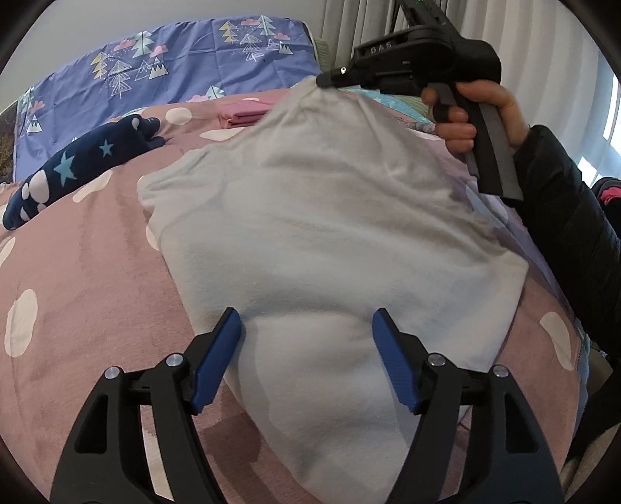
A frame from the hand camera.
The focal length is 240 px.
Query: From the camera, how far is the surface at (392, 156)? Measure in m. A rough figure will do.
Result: 0.19 meters
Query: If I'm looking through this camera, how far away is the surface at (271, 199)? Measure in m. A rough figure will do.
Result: 0.17 meters
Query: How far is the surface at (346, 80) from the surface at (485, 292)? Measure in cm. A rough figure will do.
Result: 22 centimeters
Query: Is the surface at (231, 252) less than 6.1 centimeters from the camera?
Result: no
